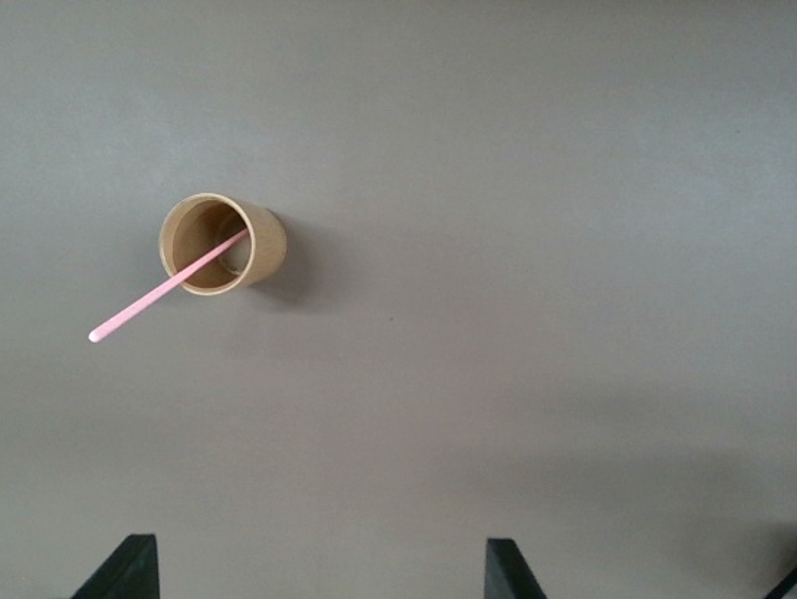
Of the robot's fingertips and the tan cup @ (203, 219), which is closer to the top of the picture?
The tan cup @ (203, 219) is closer to the top edge than the robot's fingertips.
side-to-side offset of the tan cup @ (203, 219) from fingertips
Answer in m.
0.134 m to the left, approximately.
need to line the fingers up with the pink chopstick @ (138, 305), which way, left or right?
Easy: left.
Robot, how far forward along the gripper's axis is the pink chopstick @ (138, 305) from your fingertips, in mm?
About 265 mm along the axis.
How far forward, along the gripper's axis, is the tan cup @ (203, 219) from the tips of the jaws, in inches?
Approximately 14.5 in.
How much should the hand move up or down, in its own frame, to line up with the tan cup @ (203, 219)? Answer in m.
The gripper should go 0.136 m up.
